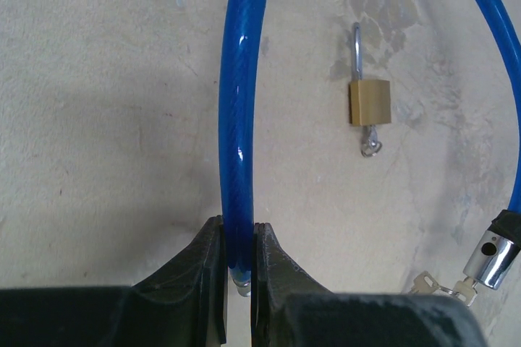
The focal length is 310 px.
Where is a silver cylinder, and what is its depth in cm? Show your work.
Pixel: (496, 251)
Opposite edges: (478, 282), (503, 238)
Span in pixels = sqrt((503 - 478)**2 + (282 - 238)**2) = 51 px
Actual span ~ 3.9 cm
Distance from the camera = focal length * actual span / span in pixels = 310 * 3.9 / 51 = 23.7 cm
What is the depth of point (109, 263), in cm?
14.4
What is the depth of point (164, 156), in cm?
15.3
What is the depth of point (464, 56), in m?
0.304
